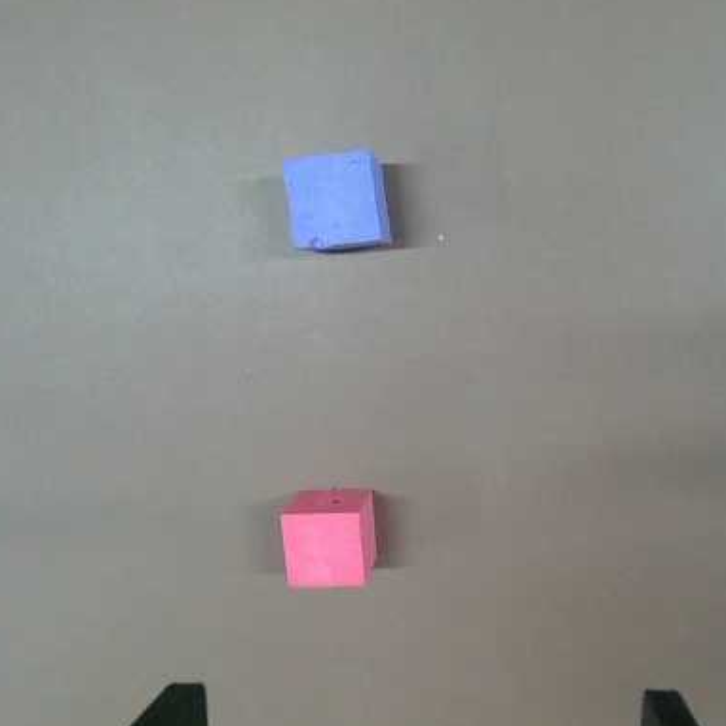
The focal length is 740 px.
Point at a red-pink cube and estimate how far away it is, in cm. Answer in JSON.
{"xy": [329, 542], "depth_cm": 55.5}
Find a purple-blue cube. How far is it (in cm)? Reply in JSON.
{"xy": [337, 196], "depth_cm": 49.4}
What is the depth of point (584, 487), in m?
0.599
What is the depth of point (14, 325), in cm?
57.9
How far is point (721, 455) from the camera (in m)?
0.591
